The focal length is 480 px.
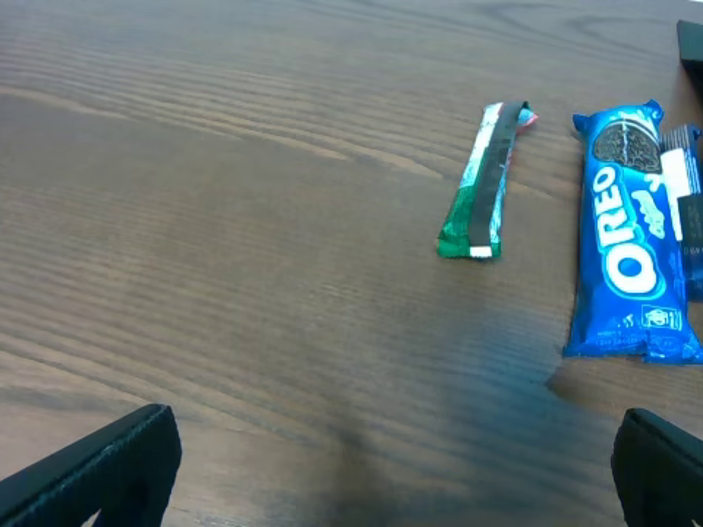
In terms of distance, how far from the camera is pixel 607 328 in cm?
20.6

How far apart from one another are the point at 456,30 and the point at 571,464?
378 millimetres

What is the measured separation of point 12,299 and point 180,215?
92 mm

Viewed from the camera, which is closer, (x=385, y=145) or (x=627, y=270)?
(x=627, y=270)

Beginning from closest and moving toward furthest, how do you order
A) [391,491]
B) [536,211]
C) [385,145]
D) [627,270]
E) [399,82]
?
[391,491], [627,270], [536,211], [385,145], [399,82]

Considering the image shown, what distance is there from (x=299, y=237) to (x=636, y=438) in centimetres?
21.5

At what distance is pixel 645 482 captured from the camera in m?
0.080

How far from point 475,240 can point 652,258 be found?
0.280ft

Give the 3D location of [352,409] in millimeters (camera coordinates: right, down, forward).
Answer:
(1, 66, 215)

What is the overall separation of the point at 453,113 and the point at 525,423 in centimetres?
23.0

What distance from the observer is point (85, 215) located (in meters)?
0.290

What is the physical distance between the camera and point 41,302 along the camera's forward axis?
0.254 m

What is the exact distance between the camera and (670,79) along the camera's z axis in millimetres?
377

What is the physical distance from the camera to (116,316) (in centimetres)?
24.7

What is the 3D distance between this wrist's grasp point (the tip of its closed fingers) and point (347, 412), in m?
0.124

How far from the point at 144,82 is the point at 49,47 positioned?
0.332ft

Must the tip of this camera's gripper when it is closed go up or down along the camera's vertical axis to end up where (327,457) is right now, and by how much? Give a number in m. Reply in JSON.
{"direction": "down", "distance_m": 0.048}

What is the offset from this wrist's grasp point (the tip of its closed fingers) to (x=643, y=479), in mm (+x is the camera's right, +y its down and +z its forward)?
(45, 5, -15)

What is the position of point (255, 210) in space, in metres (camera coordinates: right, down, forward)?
(-0.056, -0.032, 0.290)

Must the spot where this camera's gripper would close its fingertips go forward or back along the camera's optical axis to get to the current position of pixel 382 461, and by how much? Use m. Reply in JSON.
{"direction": "forward", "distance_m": 0.105}

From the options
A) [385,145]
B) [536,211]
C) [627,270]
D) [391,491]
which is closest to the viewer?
[391,491]

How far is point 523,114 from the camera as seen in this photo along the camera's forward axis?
0.305m

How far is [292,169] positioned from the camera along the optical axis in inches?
12.28

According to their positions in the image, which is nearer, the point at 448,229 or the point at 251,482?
the point at 251,482

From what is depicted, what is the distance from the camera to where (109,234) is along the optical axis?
0.280 m

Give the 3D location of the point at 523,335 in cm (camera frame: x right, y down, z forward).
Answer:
(8.7, 3.7, 23.4)

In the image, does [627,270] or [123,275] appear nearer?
[627,270]
